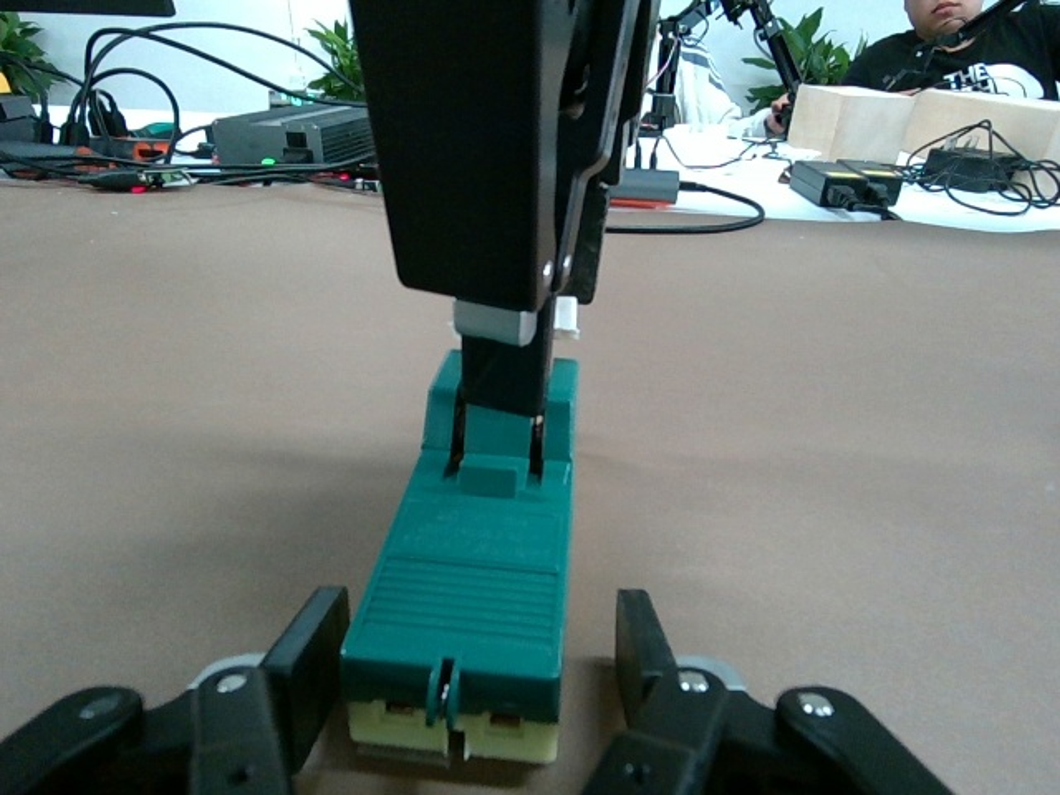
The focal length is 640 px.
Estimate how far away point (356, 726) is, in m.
0.13
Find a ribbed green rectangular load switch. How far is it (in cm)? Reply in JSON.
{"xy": [454, 641], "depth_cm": 12.7}
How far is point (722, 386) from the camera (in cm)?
28.8
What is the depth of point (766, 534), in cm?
20.2
